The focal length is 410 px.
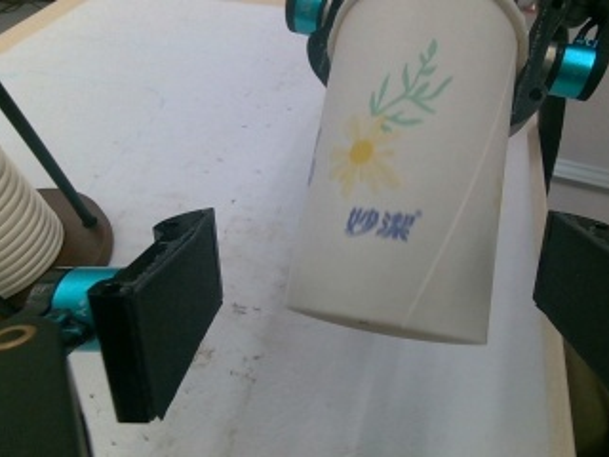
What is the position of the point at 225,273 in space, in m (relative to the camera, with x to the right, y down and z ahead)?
(-0.046, 0.026, 0.250)

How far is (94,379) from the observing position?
0.21m

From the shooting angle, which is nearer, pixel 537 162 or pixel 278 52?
pixel 537 162

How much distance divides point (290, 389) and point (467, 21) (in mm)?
173

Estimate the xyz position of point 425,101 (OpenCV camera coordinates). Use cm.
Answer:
(2.8, -2.9, 9.3)

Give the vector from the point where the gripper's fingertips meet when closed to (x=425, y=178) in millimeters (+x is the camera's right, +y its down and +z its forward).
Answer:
(8, -19, -21)

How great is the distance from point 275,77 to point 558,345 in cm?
31.4

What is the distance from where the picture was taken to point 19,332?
68 millimetres

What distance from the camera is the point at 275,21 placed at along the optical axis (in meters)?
0.46

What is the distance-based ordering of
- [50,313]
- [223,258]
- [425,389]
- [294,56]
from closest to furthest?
1. [50,313]
2. [425,389]
3. [223,258]
4. [294,56]

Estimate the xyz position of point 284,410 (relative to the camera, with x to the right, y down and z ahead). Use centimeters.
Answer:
(-0.9, 8.6, 19.7)

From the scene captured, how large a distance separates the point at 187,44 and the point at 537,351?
417 millimetres

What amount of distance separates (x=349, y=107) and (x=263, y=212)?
0.18m

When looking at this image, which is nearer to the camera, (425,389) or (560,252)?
(560,252)

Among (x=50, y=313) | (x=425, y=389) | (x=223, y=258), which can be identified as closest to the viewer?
(x=50, y=313)

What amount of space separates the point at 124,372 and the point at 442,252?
0.07 metres

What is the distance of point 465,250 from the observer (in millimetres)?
92

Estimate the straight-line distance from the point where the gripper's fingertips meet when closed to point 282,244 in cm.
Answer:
15.1

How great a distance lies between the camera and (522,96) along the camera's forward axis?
120 mm

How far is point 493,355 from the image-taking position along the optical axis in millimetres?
205

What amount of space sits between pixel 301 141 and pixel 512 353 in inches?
8.21

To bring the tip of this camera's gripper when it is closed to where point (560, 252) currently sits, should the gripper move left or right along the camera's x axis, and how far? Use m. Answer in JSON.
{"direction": "right", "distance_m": 0.036}

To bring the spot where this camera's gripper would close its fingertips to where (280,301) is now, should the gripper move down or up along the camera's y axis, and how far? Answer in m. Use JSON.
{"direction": "down", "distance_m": 0.034}

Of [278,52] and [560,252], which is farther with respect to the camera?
[278,52]

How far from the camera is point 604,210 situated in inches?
39.17

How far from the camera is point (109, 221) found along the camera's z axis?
276 millimetres

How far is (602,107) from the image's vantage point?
1246mm
